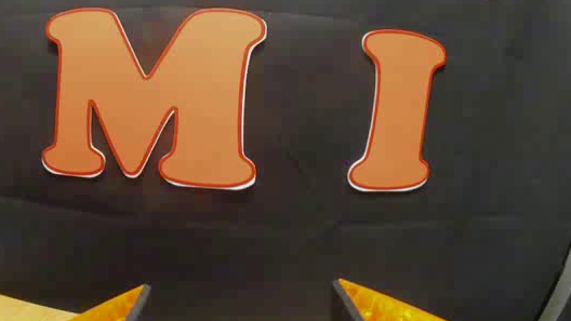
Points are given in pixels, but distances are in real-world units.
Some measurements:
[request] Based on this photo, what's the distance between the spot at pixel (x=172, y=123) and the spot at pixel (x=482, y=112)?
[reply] 560 mm.
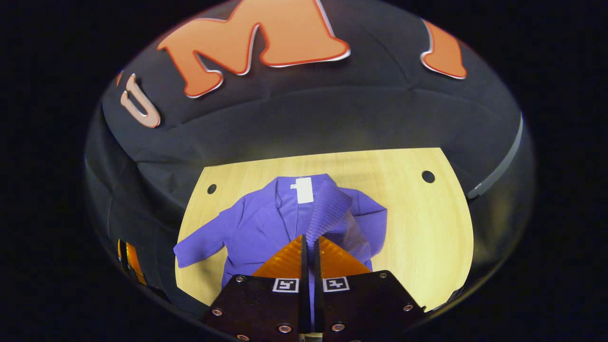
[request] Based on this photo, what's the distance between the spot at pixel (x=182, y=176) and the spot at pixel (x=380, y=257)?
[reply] 894 mm.
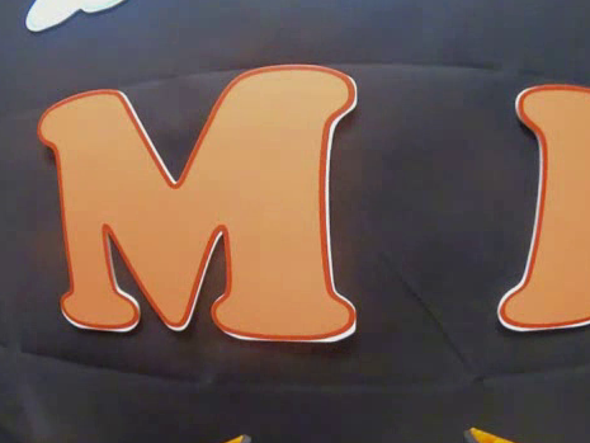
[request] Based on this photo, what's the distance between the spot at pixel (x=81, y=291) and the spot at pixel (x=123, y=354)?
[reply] 98 mm.
